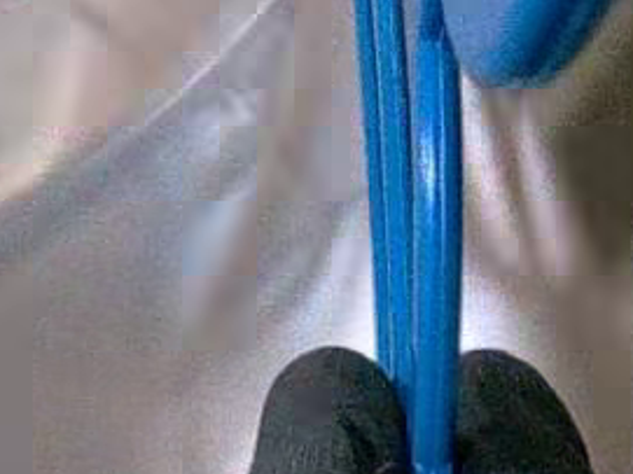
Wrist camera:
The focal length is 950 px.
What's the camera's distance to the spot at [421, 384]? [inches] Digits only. 2.8
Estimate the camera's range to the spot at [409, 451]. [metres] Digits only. 0.074
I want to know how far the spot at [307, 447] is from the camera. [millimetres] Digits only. 72
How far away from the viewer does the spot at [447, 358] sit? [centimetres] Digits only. 6.9
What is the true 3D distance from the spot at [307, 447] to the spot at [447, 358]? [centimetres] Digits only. 1.3
